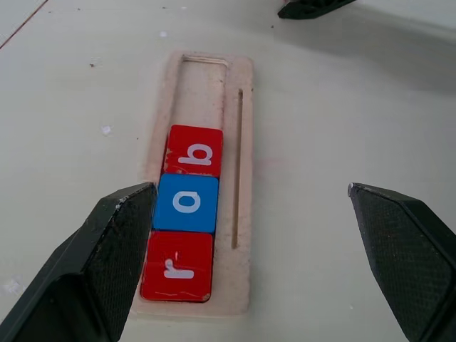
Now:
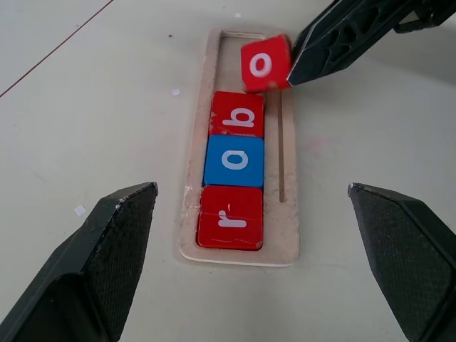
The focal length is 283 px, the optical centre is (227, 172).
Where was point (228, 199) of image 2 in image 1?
[176, 247]
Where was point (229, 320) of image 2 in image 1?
out of view
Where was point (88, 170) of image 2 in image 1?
[15, 238]
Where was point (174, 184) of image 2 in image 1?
hidden
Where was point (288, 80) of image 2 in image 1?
moved
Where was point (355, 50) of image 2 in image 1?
moved
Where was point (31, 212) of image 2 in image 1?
out of view
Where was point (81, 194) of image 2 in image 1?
[10, 269]
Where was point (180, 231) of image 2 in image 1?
hidden
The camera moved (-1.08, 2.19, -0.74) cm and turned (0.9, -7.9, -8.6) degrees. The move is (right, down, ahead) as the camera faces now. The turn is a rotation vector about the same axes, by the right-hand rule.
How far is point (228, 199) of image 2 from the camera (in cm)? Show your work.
In image 1: (176, 247)
Lens distortion: small
Without the rotation = (176, 247) rotated by (-0.9, 7.9, 8.6) degrees = (205, 245)
Parallax in y = 245 − 199 = 46 px
Pixels from centre = 245 − 172 = 73 px
Depth = (focal length × move down − pixels from centre × move ahead) / parallax = (283 × 2.19 − 73 × (-0.74)) / 46 = (619.77 − (-54.02)) / 46 = 673.79 / 46 = 14.6 cm
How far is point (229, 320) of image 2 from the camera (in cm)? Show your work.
In image 1: out of view, so can't triangulate
Depth by eye ≈ 12.5 cm
